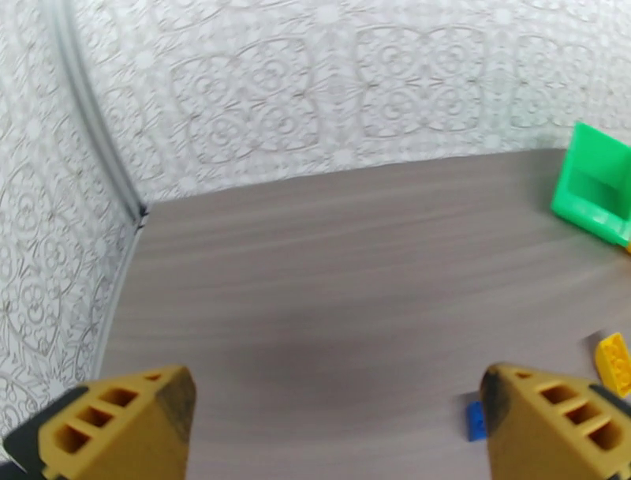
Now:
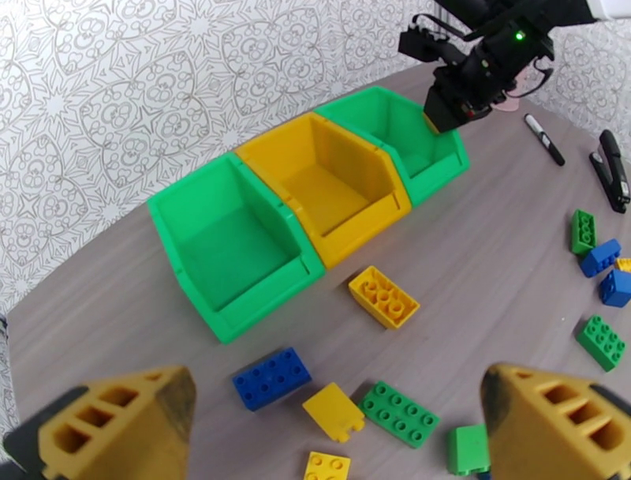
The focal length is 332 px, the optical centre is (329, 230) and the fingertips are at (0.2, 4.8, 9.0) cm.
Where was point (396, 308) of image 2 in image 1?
[624, 379]
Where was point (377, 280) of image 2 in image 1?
[618, 347]
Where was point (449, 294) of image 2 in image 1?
out of view
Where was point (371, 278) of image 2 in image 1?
[614, 343]
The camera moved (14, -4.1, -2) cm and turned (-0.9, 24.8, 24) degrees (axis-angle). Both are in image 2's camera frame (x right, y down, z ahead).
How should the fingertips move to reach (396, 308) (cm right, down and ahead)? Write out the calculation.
Same point in image 1: (624, 379)
Lens distortion: too large to triangulate
Depth by eye ≈ 30.0 cm
Right of the camera ≈ 6.2 cm
Down from the camera ≈ 7.3 cm
From the fingertips = (right, down, depth) − fingertips = (6.2, 7.3, 30.0) − (0.2, 4.8, 9.0) = (6.0, 2.5, 21.0) cm
Between the fingers? no
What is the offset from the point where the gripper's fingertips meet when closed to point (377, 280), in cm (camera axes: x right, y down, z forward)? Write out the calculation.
Same point in image 1: (618, 347)
Lens distortion: too large to triangulate
Depth by eye ≈ 32.1 cm
Right of the camera ≈ 4.7 cm
Down from the camera ≈ 5.0 cm
From the fingertips = (right, down, depth) − fingertips = (4.7, 5.0, 32.1) − (0.2, 4.8, 9.0) = (4.5, 0.2, 23.1) cm
Between the fingers? no
